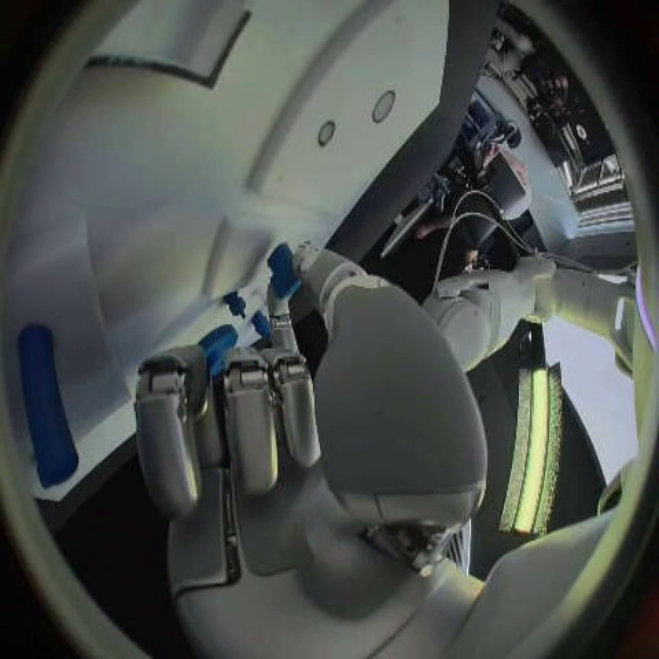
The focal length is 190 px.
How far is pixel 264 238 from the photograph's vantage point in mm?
115

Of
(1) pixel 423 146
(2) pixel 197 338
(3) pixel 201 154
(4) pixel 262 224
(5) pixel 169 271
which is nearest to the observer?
(3) pixel 201 154

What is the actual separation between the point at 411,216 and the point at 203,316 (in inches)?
57.40

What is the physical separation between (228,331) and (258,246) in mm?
90

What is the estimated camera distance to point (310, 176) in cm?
10.2

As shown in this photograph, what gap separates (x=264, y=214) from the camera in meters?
0.099

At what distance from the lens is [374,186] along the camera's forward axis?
0.636ft

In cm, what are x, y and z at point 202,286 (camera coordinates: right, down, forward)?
(-7.9, -2.2, 10.3)

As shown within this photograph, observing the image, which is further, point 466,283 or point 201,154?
point 466,283

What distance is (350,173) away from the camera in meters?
0.133

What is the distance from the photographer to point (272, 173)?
0.078 m

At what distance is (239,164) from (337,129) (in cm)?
5.7

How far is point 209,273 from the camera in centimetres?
9.9

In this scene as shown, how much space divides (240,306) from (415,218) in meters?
1.421

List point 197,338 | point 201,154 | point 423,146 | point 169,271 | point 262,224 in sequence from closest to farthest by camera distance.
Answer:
point 201,154
point 169,271
point 262,224
point 197,338
point 423,146

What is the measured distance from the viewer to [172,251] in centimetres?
6.5

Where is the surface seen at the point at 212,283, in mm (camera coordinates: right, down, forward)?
(-71, -23, 103)

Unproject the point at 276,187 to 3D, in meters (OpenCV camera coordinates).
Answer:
(-0.026, -0.062, 0.088)

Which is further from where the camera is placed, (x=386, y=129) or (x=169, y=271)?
(x=386, y=129)

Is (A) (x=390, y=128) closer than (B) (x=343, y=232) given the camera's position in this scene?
Yes

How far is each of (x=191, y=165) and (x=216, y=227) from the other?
1.31 inches

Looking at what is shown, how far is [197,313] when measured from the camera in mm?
118

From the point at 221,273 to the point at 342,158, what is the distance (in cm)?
10.2
